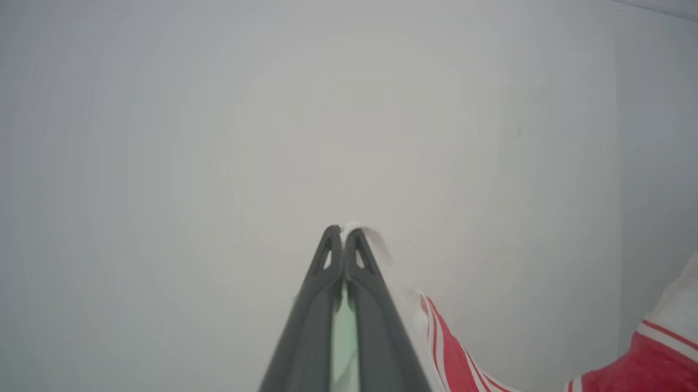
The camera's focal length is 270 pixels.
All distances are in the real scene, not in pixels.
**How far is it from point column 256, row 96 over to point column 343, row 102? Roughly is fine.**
About 13 cm

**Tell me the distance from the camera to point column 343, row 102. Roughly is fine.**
About 40 cm

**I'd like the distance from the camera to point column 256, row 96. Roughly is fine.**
About 37 cm

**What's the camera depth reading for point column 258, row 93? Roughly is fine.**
About 37 cm

